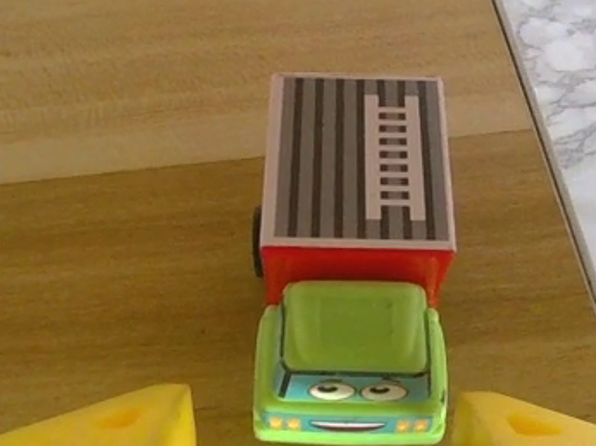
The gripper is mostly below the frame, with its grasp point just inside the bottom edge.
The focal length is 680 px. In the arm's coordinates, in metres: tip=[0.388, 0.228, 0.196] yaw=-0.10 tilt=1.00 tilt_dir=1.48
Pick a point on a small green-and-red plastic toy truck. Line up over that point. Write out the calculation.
Small green-and-red plastic toy truck: at (353, 279)
Spot straight below the gripper: (326, 431)
Offset right in the picture ≈ 0.003 m
Offset up in the picture ≈ 0.016 m
Picture right, in the arm's axes = (cos(yaw), sin(yaw)) = (cos(-0.10), sin(-0.10)) = (0.995, -0.100)
Picture up, in the arm's axes = (-sin(yaw), cos(yaw)) = (0.100, 0.995)
Move = offset right × picture right + offset up × picture up = 0.003 × (0.995, -0.100) + 0.016 × (0.100, 0.995) = (0.005, 0.016) m
Target = tip + move = (0.388, 0.228) + (0.005, 0.016) = (0.393, 0.244) m
Length of the move = √(0.005² + 0.016²) = 0.017 m
Lined up before the move (within 0.02 m)? 0.017 < 0.02, so yes
